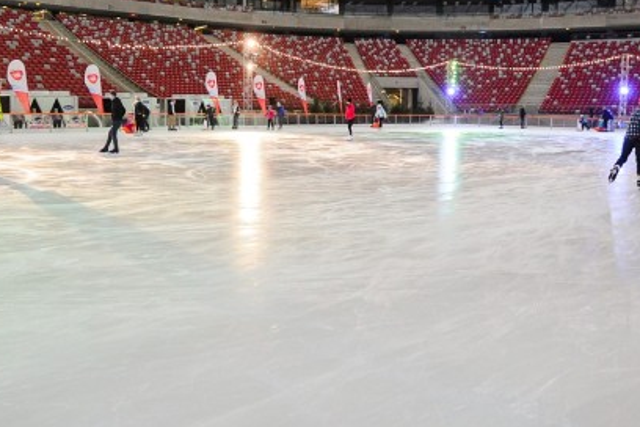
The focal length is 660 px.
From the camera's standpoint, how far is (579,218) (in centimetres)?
789

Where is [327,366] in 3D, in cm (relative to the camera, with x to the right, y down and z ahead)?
(2, 73, 324)

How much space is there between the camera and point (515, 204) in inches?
349

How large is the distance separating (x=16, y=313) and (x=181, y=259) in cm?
163

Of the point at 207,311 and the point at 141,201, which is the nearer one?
the point at 207,311

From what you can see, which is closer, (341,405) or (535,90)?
(341,405)

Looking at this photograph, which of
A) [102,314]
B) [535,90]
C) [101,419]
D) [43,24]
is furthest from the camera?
[535,90]

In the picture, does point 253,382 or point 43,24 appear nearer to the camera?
point 253,382

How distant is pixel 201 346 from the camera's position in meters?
3.44

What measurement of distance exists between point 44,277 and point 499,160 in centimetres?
1301

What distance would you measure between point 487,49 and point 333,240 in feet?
163

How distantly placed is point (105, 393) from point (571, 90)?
47.5 meters

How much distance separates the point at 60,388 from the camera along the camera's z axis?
2875mm

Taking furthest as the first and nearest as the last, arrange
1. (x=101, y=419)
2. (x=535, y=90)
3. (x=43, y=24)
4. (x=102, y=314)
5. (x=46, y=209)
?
(x=535, y=90), (x=43, y=24), (x=46, y=209), (x=102, y=314), (x=101, y=419)

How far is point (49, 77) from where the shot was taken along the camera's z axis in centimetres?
3372

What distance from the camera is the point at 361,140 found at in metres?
24.3

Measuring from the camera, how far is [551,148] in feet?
70.1

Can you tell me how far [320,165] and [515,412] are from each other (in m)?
11.3

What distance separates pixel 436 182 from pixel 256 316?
7658mm

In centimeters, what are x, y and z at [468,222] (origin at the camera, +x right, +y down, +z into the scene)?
(161, 8, 743)

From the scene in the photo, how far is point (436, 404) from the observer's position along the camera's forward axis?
2.89m

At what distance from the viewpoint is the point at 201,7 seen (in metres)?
47.7

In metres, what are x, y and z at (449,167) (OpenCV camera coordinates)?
(2.69, -1.01, 14.13)
